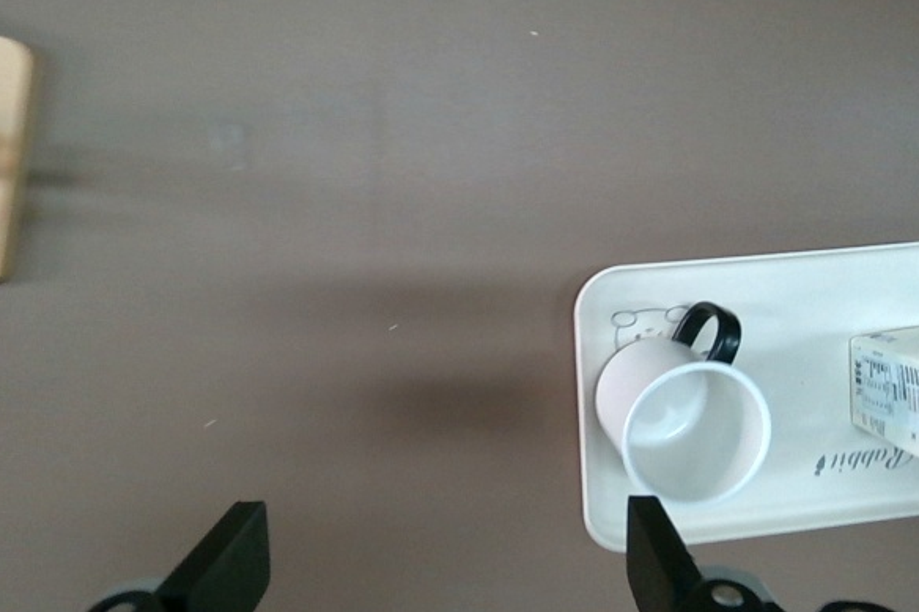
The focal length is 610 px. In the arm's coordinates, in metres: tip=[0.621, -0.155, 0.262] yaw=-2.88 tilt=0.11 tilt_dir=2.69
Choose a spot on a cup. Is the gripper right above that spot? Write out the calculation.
Cup: at (685, 417)
Spot straight below the gripper: (442, 310)
Error right in the image ≈ 0.179 m
Error up in the image ≈ -0.089 m
Image right, in the arm's axes = (cos(yaw), sin(yaw)) = (cos(-2.88), sin(-2.88)) = (-0.966, -0.259)
Image up, in the arm's axes = (-sin(yaw), cos(yaw)) = (0.259, -0.966)
Move = error right × image right + error up × image up = 0.179 × (-0.966, -0.259) + (-0.089) × (0.259, -0.966) = (-0.196, 0.040) m
Target = tip + move = (0.621, -0.155) + (-0.196, 0.040) = (0.425, -0.115) m
Distance to move = √((-0.196)² + 0.040²) = 0.200 m
Lined up (within 0.02 m)? 0.200 ≥ 0.02, so no
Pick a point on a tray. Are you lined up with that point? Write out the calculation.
Tray: at (801, 302)
Spot straight below the gripper: (442, 310)
Error right in the image ≈ 0.267 m
Error up in the image ≈ -0.006 m
Image right, in the arm's axes = (cos(yaw), sin(yaw)) = (cos(-2.88), sin(-2.88)) = (-0.966, -0.259)
Image up, in the arm's axes = (-sin(yaw), cos(yaw)) = (0.259, -0.966)
Move = error right × image right + error up × image up = 0.267 × (-0.966, -0.259) + (-0.006) × (0.259, -0.966) = (-0.259, -0.063) m
Target = tip + move = (0.621, -0.155) + (-0.259, -0.063) = (0.362, -0.218) m
Distance to move = √((-0.259)² + (-0.063)²) = 0.267 m
Lined up (within 0.02 m)? 0.267 ≥ 0.02, so no
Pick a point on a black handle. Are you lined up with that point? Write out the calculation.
Black handle: at (727, 334)
Spot straight below the gripper: (442, 310)
Error right in the image ≈ 0.182 m
Error up in the image ≈ -0.012 m
Image right, in the arm's axes = (cos(yaw), sin(yaw)) = (cos(-2.88), sin(-2.88)) = (-0.966, -0.259)
Image up, in the arm's axes = (-sin(yaw), cos(yaw)) = (0.259, -0.966)
Move = error right × image right + error up × image up = 0.182 × (-0.966, -0.259) + (-0.012) × (0.259, -0.966) = (-0.179, -0.036) m
Target = tip + move = (0.621, -0.155) + (-0.179, -0.036) = (0.442, -0.191) m
Distance to move = √((-0.179)² + (-0.036)²) = 0.183 m
Lined up (within 0.02 m)? 0.183 ≥ 0.02, so no
